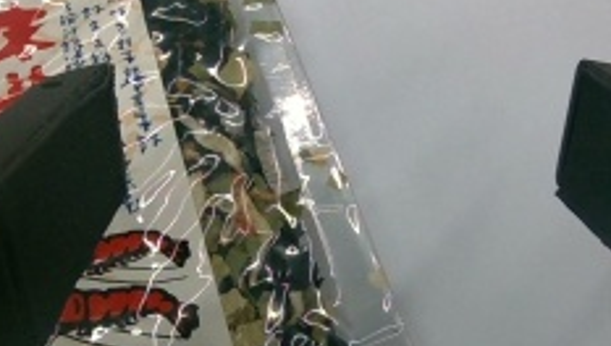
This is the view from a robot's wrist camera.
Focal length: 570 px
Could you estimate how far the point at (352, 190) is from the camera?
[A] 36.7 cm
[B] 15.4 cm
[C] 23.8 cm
B
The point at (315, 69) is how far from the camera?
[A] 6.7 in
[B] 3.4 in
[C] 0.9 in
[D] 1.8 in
A
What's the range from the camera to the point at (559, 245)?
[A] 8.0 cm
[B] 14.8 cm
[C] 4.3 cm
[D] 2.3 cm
B
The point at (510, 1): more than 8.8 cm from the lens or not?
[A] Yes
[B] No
A
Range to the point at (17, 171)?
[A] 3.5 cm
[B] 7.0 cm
B
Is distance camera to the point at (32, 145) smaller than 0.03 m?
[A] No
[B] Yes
A
